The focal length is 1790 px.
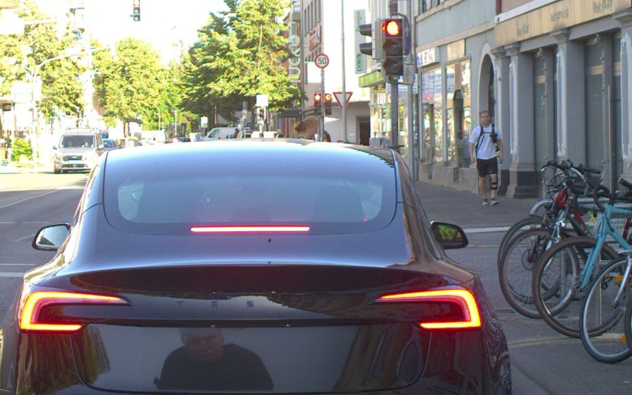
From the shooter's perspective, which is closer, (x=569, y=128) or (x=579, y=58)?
(x=579, y=58)

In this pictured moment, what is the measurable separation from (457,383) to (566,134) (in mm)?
29809

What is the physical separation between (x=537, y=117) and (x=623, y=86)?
7.18m

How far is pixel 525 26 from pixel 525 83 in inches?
58.1

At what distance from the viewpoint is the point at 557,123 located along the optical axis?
37451mm

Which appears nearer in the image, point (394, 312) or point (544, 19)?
point (394, 312)

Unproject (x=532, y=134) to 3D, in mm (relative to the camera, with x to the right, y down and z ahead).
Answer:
(4513, -1304, 37512)

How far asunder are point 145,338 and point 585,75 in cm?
2739

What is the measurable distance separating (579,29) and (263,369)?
27216 millimetres

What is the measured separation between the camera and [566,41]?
34.0m

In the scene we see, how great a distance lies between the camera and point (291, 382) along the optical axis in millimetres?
5709

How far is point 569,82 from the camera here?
1387 inches

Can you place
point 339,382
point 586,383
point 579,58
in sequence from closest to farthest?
1. point 339,382
2. point 586,383
3. point 579,58

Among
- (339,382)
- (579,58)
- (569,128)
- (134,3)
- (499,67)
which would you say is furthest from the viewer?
(134,3)

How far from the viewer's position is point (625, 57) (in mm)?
30256

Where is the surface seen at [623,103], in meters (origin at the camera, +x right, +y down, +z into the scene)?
(5.16, -1.56, 30.28)

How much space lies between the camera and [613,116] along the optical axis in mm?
32433

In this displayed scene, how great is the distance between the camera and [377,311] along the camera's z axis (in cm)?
556

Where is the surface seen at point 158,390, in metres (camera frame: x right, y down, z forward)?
(-0.51, 0.61, 5.76)

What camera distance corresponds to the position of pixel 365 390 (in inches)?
222

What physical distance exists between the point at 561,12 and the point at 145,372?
29029mm

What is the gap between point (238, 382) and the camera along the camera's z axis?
5698 millimetres

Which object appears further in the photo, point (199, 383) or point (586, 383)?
point (586, 383)
